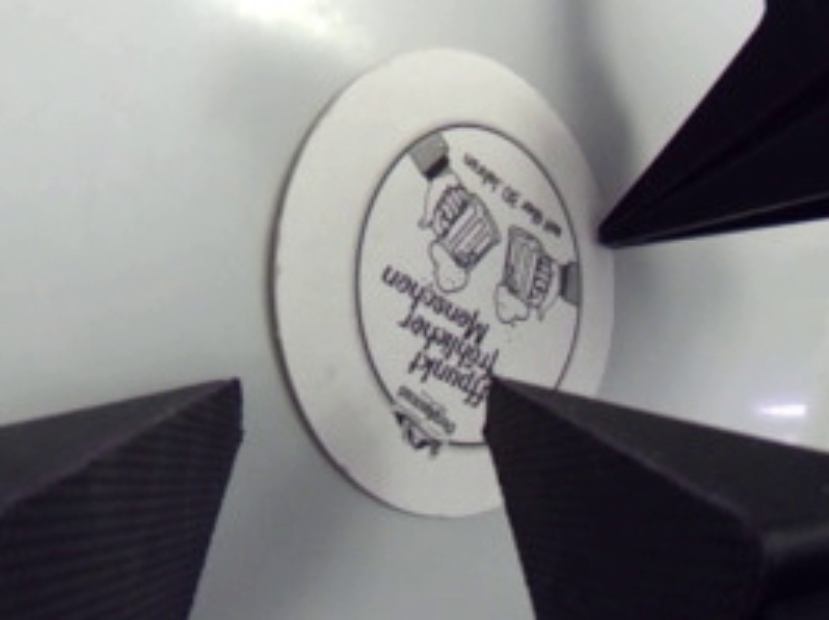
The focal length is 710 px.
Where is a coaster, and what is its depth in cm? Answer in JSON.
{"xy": [440, 263], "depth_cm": 14.6}
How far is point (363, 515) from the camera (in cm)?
12.9
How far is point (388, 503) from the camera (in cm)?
13.3
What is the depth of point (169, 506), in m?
0.097
